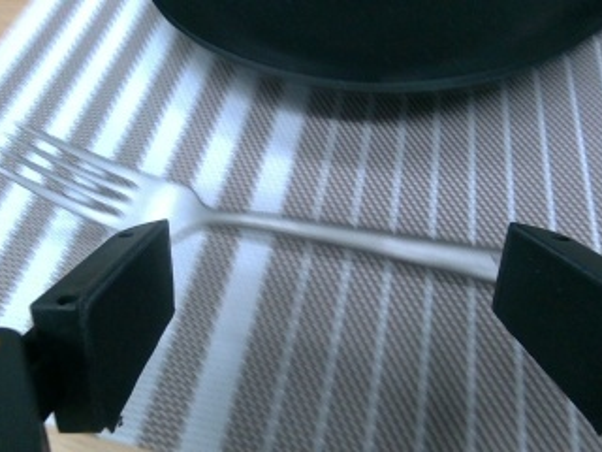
Prompt: Based on this photo, what's the distance between the fork at pixel (x=271, y=225) and the plate at pixel (x=382, y=44)?
Response: 9.5cm

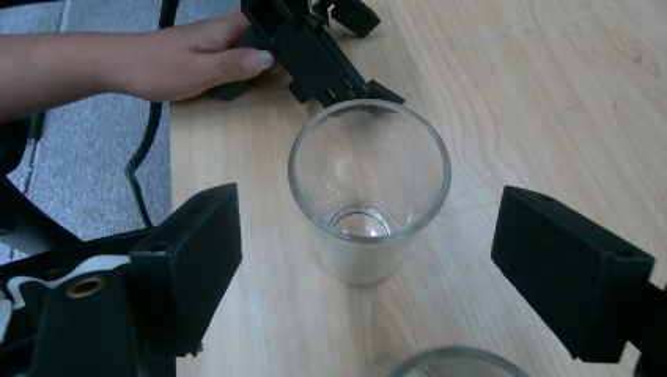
Prompt: Based on this photo, what's the distance between the surface at (x=447, y=36) and the surface at (x=164, y=140)?
Response: 93.7cm

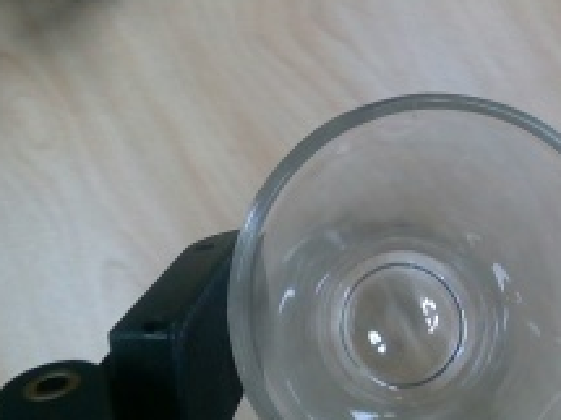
Prompt: Based on this photo, what's the distance between the surface at (x=533, y=69) and the surface at (x=27, y=272)?
Response: 21.5cm

